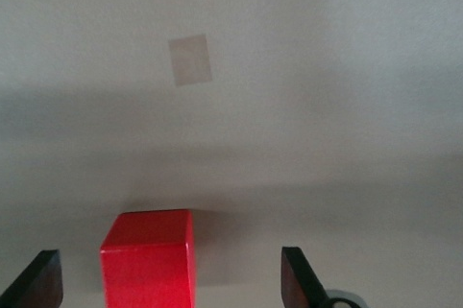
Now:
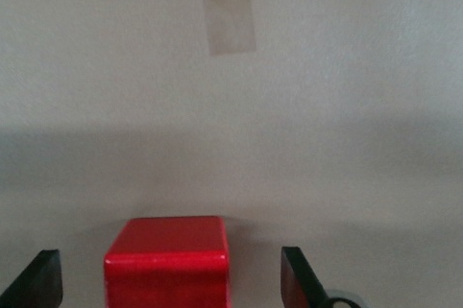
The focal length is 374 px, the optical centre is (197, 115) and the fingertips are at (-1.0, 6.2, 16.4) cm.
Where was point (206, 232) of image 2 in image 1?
[179, 225]
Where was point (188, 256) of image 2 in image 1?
[164, 246]
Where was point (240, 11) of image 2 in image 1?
[198, 49]
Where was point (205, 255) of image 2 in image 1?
[176, 245]
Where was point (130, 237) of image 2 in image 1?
[120, 230]
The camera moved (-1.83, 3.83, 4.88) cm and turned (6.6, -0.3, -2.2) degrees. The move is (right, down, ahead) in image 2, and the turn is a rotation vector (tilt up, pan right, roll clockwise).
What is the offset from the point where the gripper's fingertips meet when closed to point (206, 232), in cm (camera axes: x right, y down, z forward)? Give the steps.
Same point in image 1: (179, 225)
Lens distortion: small
With the camera's turn undone = (179, 225) rotated by (-6.6, 0.3, 2.2) degrees = (175, 273)
Parallax in y = 273 - 232 = 41 px
Pixels from centre = 273 - 115 = 158 px
Depth = (focal length × move down - pixels from centre × move ahead) / parallax = (374 × 3.83 - 158 × 4.88) / 41 = (1432.42 - 771.04) / 41 = 661.38 / 41 = 16.1 cm
Right of the camera = (x - centre x) × depth / focal length = (206 - 197) × 16.1 / 374 = 0.4 cm
Down from the camera = (y - centre y) × depth / focal length = (232 - 115) × 16.1 / 374 = 5.0 cm
Offset = (right, down, depth) - fingertips = (0.4, 5.0, 16.1) - (-1.0, 6.2, 16.4) = (1.4, -1.2, -0.3) cm
Would the fingertips close on that exact spot? maybe
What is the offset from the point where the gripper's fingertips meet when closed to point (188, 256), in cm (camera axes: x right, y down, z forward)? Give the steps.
Same point in image 1: (164, 246)
Lens distortion: small
With the camera's turn undone = (164, 246) rotated by (-6.6, 0.3, 2.2) degrees = (158, 295)
Parallax in y = 295 - 256 = 39 px
Pixels from centre = 295 - 115 = 180 px
Depth = (focal length × move down - pixels from centre × move ahead) / parallax = (374 × 3.83 - 180 × 4.88) / 39 = (1432.42 - 878.4) / 39 = 554.02 / 39 = 14.2 cm
Right of the camera = (x - centre x) × depth / focal length = (188 - 197) × 14.2 / 374 = -0.3 cm
Down from the camera = (y - centre y) × depth / focal length = (256 - 115) × 14.2 / 374 = 5.4 cm
Offset = (right, down, depth) - fingertips = (-0.3, 5.4, 14.2) - (-1.0, 6.2, 16.4) = (0.7, -0.8, -2.2) cm
Would the fingertips close on that exact spot? yes
